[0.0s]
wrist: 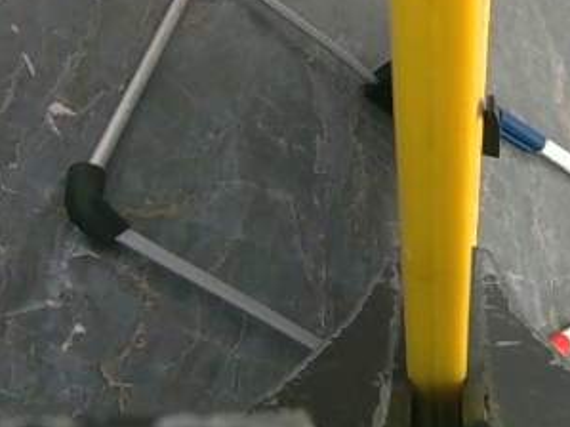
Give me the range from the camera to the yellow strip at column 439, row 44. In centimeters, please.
about 5.8 centimetres
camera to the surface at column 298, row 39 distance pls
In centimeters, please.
about 37.5 centimetres
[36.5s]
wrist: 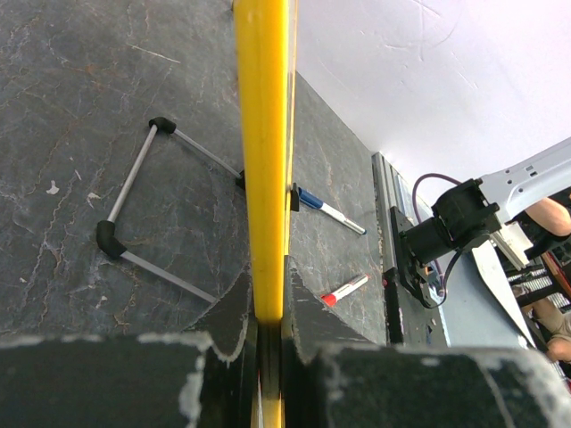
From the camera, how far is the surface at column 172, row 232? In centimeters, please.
about 28.6 centimetres
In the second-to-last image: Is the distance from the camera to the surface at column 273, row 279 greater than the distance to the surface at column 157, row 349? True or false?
true
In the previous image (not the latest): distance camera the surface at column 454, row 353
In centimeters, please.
about 8.3 centimetres
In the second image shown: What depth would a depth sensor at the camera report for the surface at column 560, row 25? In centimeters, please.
about 69.7 centimetres
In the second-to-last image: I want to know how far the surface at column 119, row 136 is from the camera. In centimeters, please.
about 28.2 centimetres
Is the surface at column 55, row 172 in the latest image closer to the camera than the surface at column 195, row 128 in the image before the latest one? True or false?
true
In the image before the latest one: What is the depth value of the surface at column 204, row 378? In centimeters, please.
about 25.7 centimetres
